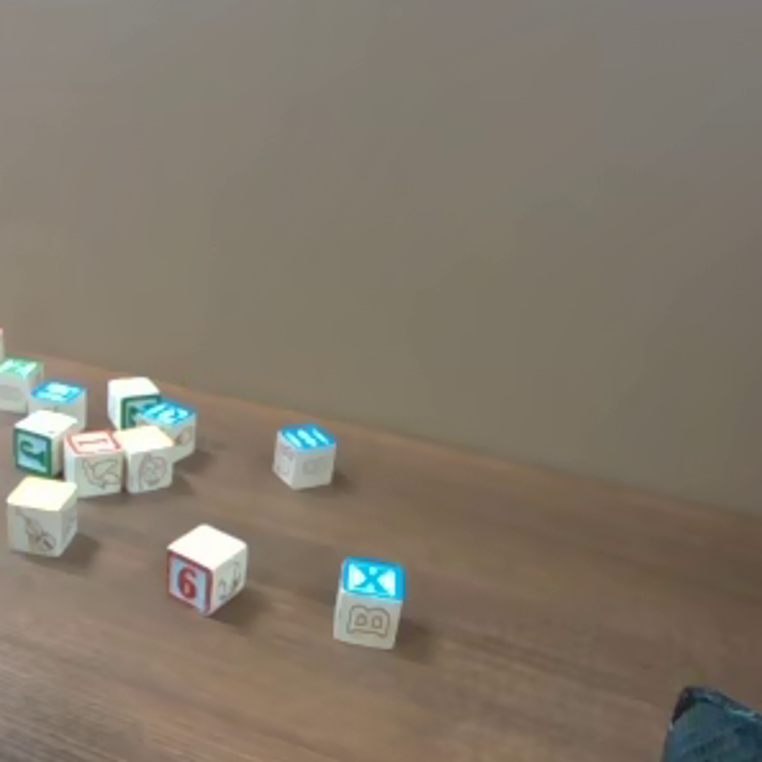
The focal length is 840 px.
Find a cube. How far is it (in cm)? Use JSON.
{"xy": [206, 552], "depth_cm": 41.3}
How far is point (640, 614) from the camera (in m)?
0.453
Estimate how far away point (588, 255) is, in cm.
55.4
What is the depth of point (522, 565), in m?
0.487
